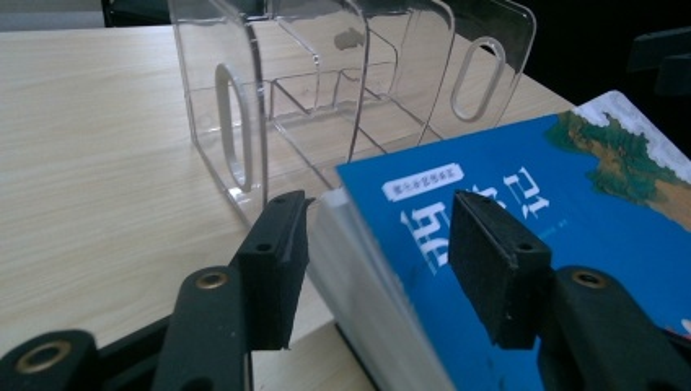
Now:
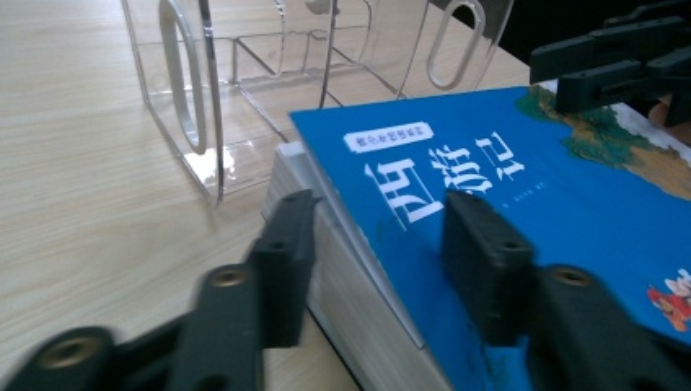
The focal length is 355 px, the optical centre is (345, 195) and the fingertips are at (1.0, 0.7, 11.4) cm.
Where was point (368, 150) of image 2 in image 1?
[404, 198]
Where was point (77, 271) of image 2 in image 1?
[140, 296]
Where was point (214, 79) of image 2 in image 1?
[263, 129]
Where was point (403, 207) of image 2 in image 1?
[433, 251]
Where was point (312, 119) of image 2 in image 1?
[355, 171]
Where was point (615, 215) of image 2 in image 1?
[637, 255]
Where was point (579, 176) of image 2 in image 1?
[600, 215]
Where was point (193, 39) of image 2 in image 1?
[246, 98]
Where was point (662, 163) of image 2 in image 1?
[685, 199]
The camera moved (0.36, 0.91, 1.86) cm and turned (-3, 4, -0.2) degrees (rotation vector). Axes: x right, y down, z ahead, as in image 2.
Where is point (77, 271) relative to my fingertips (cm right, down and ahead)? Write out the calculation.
Same point in image 1: (140, 296)
Lens distortion: small
With the camera's turn undone = (140, 296) rotated by (3, -4, 0.2) degrees = (108, 279)
Shift in x = 108 - 77 = 31 px
Pixels from centre = 108 - 345 = -237 px
Depth = (focal length · move right - pixels from centre · move ahead) / shift = (355 · 0.36 - (-237) · 1.86) / 31 = (127.8 - (-440.82)) / 31 = 568.62 / 31 = 18.3 cm
Right of the camera ≈ -14.0 cm
Down from the camera ≈ 4.0 cm
From the fingertips = (right, down, depth) - fingertips = (-14.0, 4.0, 18.3) - (1.0, 0.7, 11.4) = (-15.0, 3.3, 6.9) cm
Between the fingers? no
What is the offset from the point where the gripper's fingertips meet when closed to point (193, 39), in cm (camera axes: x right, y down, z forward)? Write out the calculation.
Same point in image 1: (246, 98)
Lens distortion: small
With the camera's turn undone = (246, 98) rotated by (3, -4, 0.2) degrees = (217, 75)
Shift in y = 75 - 39 = 36 px
Pixels from centre = 75 - 195 = -120 px
Depth = (focal length · move down - pixels from centre · move ahead) / shift = (355 · 0.91 - (-120) · 1.86) / 36 = (323.05 - (-223.2)) / 36 = 546.25 / 36 = 15.2 cm
Right of the camera = (x - centre x) · depth / focal length = (193 - 345) · 15.2 / 355 = -6.5 cm
Down from the camera = (y - centre y) · depth / focal length = (39 - 195) · 15.2 / 355 = -6.7 cm
From the fingertips = (right, down, depth) - fingertips = (-6.5, -6.7, 15.2) - (1.0, 0.7, 11.4) = (-7.5, -7.4, 3.8) cm
Between the fingers? no
